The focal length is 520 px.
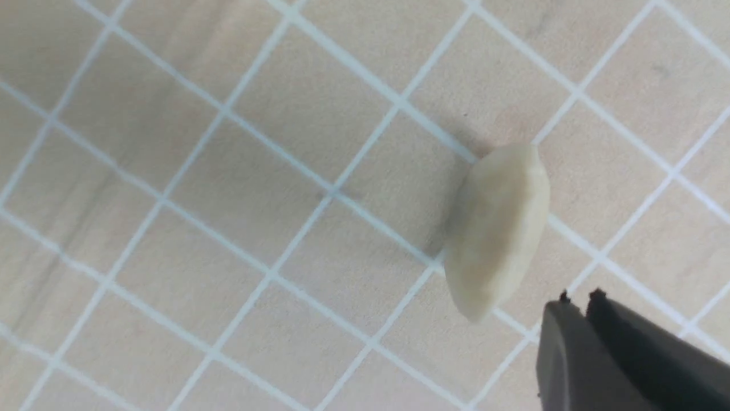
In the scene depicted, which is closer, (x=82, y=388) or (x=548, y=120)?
(x=548, y=120)

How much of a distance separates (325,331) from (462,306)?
0.055 meters

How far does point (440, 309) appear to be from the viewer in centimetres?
20.2

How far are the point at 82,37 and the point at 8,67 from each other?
0.030m

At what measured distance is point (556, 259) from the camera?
198 mm

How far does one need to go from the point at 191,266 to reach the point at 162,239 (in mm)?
15

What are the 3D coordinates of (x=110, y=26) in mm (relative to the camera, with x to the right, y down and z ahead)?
(-91, -65, 178)

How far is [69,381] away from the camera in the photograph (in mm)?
208

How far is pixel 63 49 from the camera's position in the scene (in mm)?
180

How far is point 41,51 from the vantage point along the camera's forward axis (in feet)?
0.590

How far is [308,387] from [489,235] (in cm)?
9.5

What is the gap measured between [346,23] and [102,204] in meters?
0.111

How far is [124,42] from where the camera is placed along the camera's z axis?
0.179m

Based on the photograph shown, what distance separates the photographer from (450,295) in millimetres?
201

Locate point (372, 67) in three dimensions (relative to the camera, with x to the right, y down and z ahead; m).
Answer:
(-0.001, -0.052, 0.181)

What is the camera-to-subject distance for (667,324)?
8.03 inches

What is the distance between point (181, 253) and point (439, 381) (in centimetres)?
11.3

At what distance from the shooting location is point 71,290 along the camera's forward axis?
0.654 ft

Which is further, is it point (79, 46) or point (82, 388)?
point (82, 388)

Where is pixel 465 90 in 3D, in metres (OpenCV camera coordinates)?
(0.031, -0.044, 0.183)
